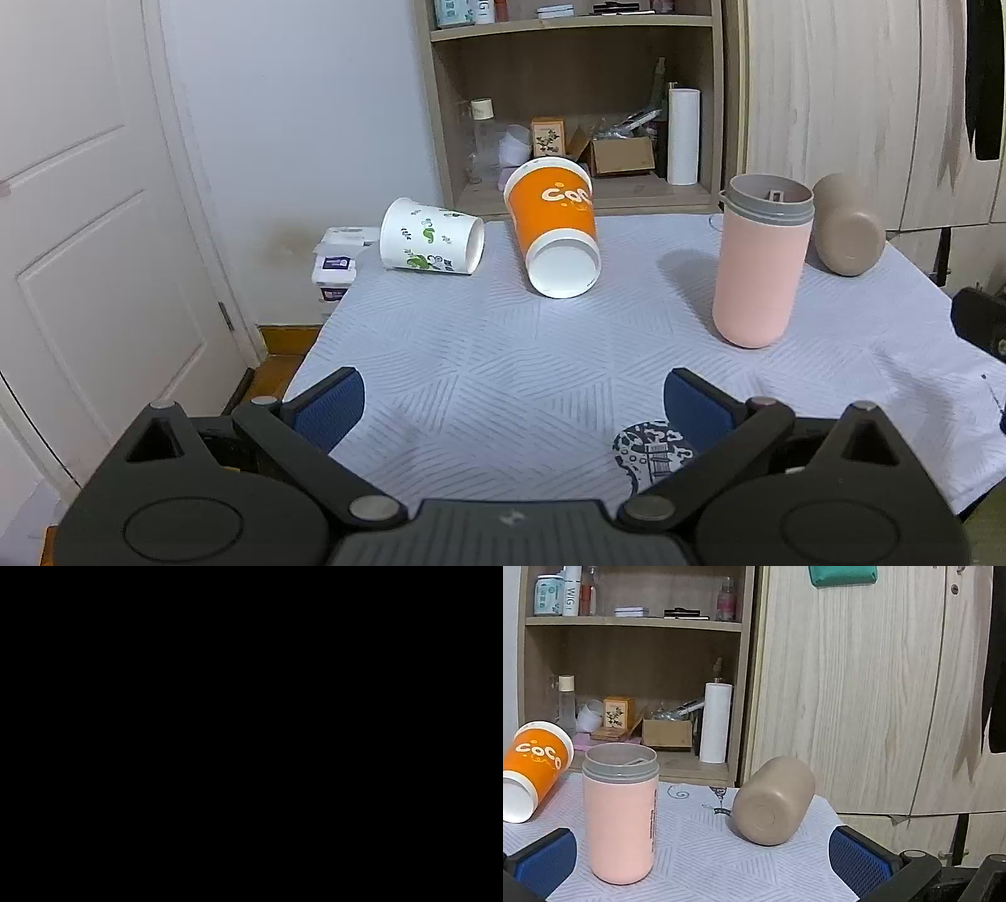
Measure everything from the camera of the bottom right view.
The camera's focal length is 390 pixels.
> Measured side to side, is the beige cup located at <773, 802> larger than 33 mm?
Yes.
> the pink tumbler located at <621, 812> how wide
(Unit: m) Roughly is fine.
0.06
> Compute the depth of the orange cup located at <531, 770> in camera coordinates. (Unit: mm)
408
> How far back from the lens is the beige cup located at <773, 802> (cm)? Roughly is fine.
38
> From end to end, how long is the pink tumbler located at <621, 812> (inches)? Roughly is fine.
5
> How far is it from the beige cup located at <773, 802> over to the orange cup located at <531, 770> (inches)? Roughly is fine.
10
